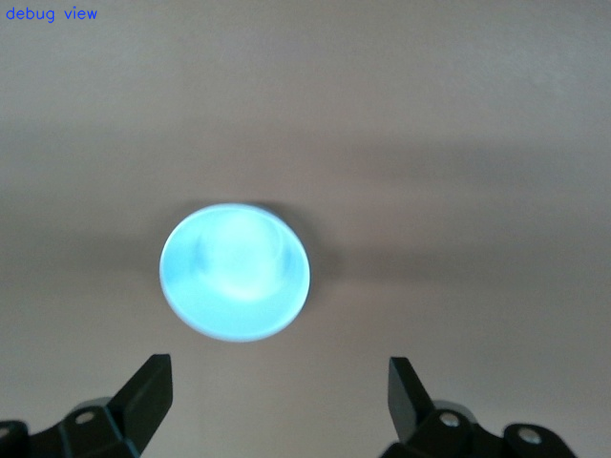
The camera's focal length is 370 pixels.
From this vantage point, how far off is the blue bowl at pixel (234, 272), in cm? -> The blue bowl at pixel (234, 272) is at a depth of 33.8 cm.
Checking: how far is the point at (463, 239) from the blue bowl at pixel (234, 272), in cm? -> The 3D distance between the point at (463, 239) and the blue bowl at pixel (234, 272) comes to 20.9 cm.
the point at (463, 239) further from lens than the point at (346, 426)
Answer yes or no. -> No
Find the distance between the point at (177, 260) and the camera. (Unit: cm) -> The point at (177, 260) is at a depth of 30.5 cm.
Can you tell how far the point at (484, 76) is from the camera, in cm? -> The depth of the point at (484, 76) is 28.4 cm.
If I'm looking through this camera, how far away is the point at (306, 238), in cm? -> The camera depth at the point at (306, 238) is 33.0 cm.
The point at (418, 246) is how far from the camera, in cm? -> The z-distance from the camera to the point at (418, 246) is 33.3 cm.
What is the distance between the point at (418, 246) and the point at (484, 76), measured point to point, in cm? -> The point at (418, 246) and the point at (484, 76) sit about 14.7 cm from each other.
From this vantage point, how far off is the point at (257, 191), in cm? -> The camera is separated from the point at (257, 191) by 31.5 cm.
